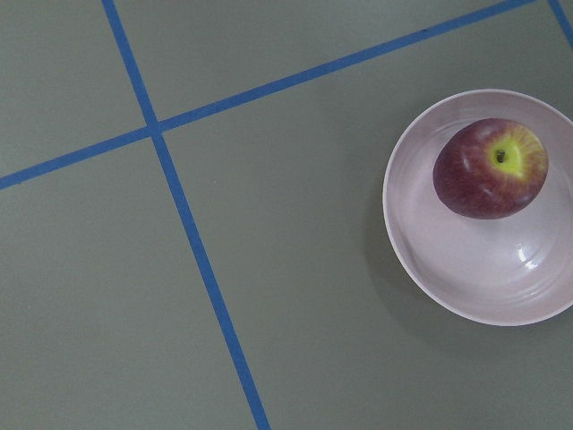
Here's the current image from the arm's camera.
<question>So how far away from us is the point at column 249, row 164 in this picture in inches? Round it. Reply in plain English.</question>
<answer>Estimated at 14 inches.</answer>
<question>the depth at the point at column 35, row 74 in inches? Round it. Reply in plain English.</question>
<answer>Estimated at 14 inches.</answer>
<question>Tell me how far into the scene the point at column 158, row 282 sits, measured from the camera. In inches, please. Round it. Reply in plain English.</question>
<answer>Somewhere near 14 inches.</answer>
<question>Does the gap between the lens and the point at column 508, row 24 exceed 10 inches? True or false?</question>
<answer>true</answer>
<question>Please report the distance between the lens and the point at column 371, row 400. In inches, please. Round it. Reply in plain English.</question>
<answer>The camera is 14 inches from the point at column 371, row 400.</answer>
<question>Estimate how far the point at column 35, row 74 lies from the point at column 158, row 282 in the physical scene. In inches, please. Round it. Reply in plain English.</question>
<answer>It's about 8 inches.</answer>
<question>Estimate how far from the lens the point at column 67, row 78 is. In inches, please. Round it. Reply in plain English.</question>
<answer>Roughly 14 inches from the viewpoint.</answer>
